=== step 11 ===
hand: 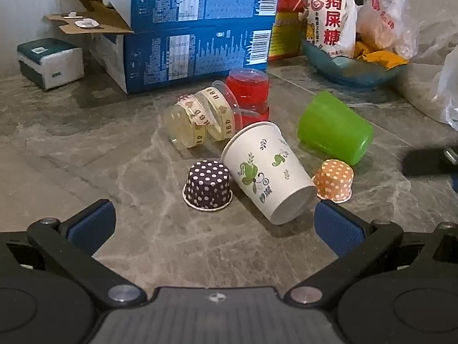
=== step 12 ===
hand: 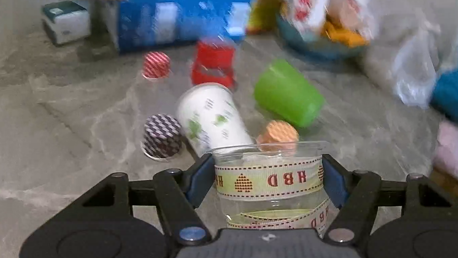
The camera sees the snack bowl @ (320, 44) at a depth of 548 mm.
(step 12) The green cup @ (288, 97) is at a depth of 336 mm.
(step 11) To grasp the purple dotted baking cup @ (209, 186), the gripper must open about 45 mm.
